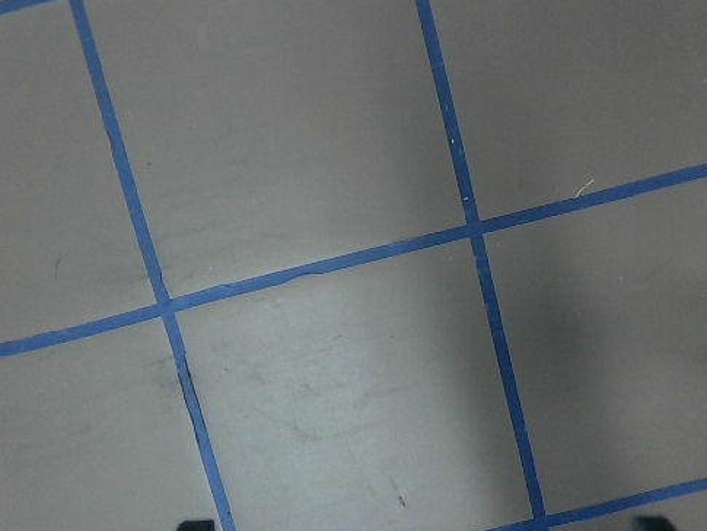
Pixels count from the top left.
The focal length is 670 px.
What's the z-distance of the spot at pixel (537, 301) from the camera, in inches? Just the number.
20.0

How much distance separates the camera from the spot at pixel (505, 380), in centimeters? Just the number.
51.5

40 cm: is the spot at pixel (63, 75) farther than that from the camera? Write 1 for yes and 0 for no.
1

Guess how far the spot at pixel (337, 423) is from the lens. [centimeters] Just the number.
52.1

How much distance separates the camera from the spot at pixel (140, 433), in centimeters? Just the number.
52.6

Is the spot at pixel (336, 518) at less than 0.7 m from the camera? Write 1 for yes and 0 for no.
1

